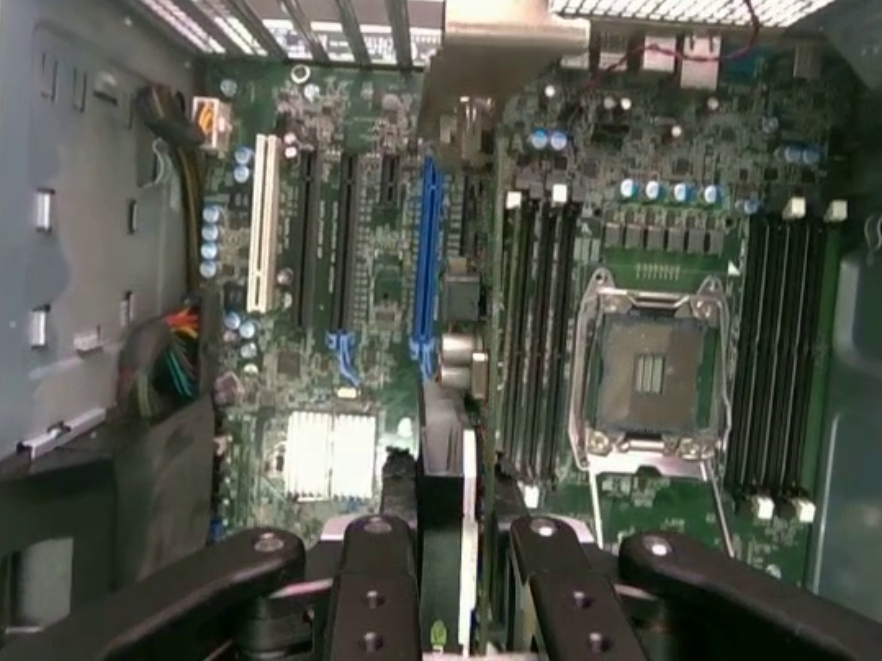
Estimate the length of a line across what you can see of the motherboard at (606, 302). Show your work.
Real size ≈ 31.5 cm
Edges: (202, 273), (829, 318)
Size in pixels = √((829 - 202)² + (318 - 273)²) = 629 px
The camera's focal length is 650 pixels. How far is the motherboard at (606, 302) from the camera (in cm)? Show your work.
Distance = focal length × real size / size in pixels = 650 × 31.5 / 629 = 32.6 cm
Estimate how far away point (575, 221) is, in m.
0.32
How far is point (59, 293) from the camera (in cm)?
22.0
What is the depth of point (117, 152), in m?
0.25
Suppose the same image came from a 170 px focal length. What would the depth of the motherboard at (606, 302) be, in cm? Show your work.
Distance = focal length × real size / size in pixels = 170 × 31.5 / 629 = 8.5 cm
